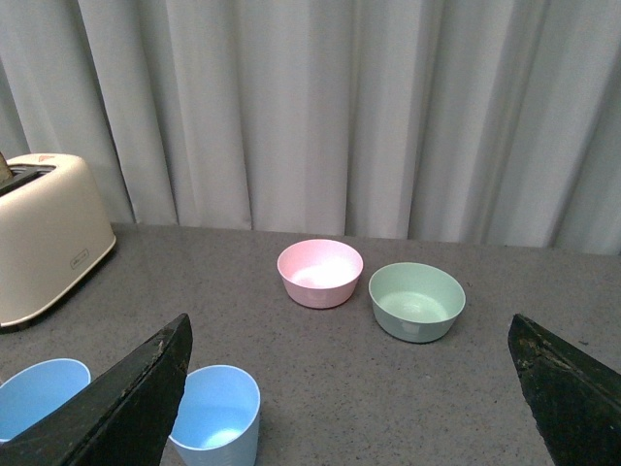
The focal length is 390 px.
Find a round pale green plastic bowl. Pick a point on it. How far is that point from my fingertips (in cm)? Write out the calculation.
Where the fingertips would meet: at (341, 324), depth ≈ 10.0 cm
Round pale green plastic bowl: at (417, 298), depth ≈ 53.0 cm
Forward = object depth − fingertip depth = 53.0 − 10.0 = 43.0 cm
Right of the fingertips ≈ 13.8 cm
Down from the fingertips ≈ 6.1 cm
Distance = √(forward² + right² + down²) = √(43.0² + 13.8² + 6.1²) = 45.6 cm
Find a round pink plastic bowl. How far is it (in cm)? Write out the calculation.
Position in the image: (320, 271)
Opposite edges: (280, 273), (359, 273)
Size in pixels = 359 − 280 = 79 px
Actual size ≈ 11.1 cm
Distance = focal length × actual size / size in pixels = 390 × 11.1 / 79 = 54.8 cm
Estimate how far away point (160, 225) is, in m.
0.73
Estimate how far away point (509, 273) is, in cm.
59.5
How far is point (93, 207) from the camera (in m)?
0.59
